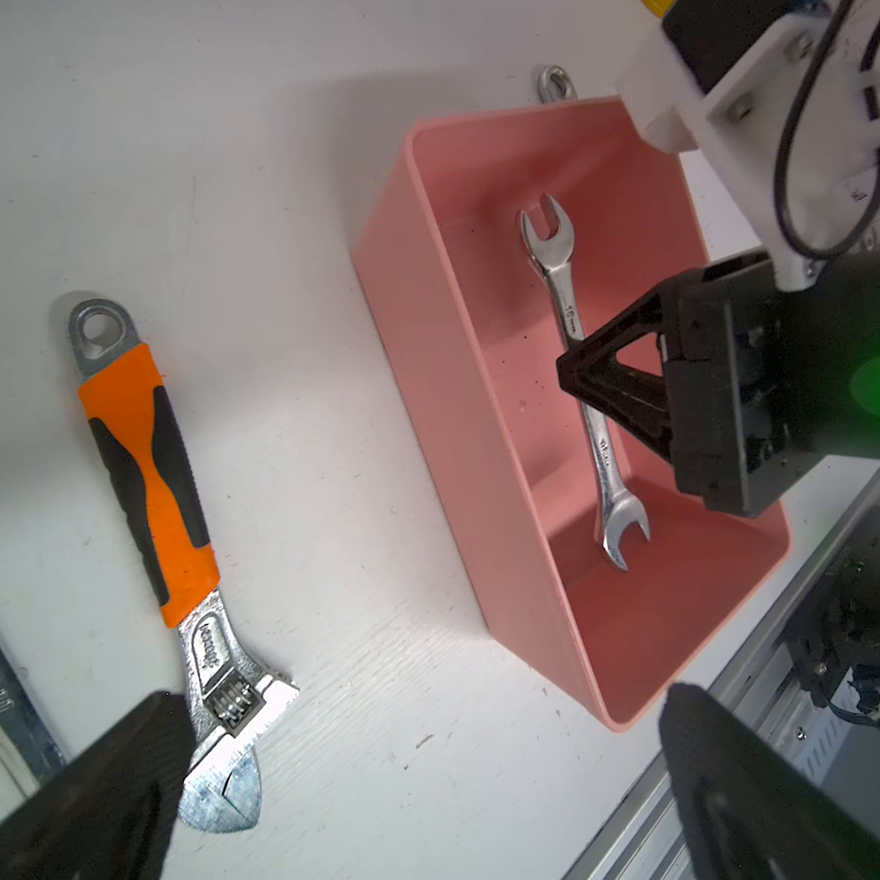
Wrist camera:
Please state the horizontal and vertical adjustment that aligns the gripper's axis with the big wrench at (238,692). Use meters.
left by 0.077, down by 0.090

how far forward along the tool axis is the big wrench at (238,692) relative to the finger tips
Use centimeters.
7.2

